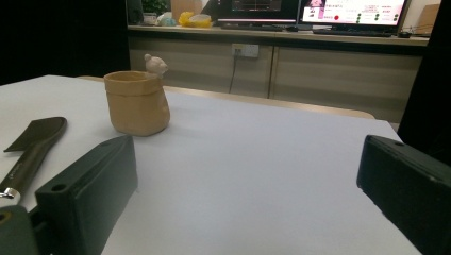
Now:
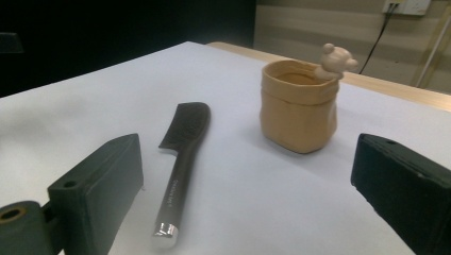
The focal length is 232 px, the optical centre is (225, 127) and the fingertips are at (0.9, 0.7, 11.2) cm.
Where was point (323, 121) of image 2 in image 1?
[154, 108]
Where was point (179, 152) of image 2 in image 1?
[26, 150]
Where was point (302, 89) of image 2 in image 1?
[131, 84]
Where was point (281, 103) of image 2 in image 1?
[120, 98]
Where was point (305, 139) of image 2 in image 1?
[143, 123]
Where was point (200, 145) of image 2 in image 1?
[54, 144]
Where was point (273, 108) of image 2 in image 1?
[116, 104]
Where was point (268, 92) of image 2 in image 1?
[110, 92]
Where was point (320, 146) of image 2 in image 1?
[159, 129]
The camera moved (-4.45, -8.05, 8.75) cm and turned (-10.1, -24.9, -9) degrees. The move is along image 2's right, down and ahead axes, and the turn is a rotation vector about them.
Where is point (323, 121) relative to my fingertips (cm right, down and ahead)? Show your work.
Match in image 1: (154, 108)
Lens distortion: small
Without the rotation = (154, 108) rotated by (10.1, 24.9, 9) degrees = (264, 64)
Parallax in x = 264 - 323 = -59 px
Pixels from centre = 264 - 225 = 39 px
Depth = (focal length * move right - pixels from centre * move ahead) / parallax = (232 * (-4.45) - 39 * 8.75) / (-59) = (-1032.4 - 341.25) / (-59) = -1373.65 / (-59) = 23.3 cm
Right of the camera = (x - centre x) * depth / focal length = (323 - 225) * 23.3 / 232 = 9.8 cm
Down from the camera = (y - centre y) * depth / focal length = (121 - 127) * 23.3 / 232 = -0.6 cm
From the fingertips = (right, down, depth) - fingertips = (9.8, -0.6, 23.3) - (0.9, 0.7, 11.2) = (8.9, -1.3, 12.1) cm
Would closing now pinch that exact spot? no
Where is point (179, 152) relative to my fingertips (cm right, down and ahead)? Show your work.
Match in image 1: (26, 150)
Lens distortion: small
Without the rotation = (26, 150) rotated by (10.1, 24.9, 9) degrees = (161, 90)
Parallax in y = 90 - 152 = -62 px
Pixels from centre = 90 - 127 = -37 px
Depth = (focal length * move down - pixels from centre * move ahead) / parallax = (232 * (-8.05) - (-37) * 8.75) / (-62) = (-1867.6 - (-323.75)) / (-62) = -1543.85 / (-62) = 24.9 cm
Right of the camera = (x - centre x) * depth / focal length = (179 - 225) * 24.9 / 232 = -4.9 cm
Down from the camera = (y - centre y) * depth / focal length = (152 - 127) * 24.9 / 232 = 2.7 cm
From the fingertips = (right, down, depth) - fingertips = (-4.9, 2.7, 24.9) - (0.9, 0.7, 11.2) = (-5.8, 2.0, 13.7) cm
Would closing now pinch that exact spot? no
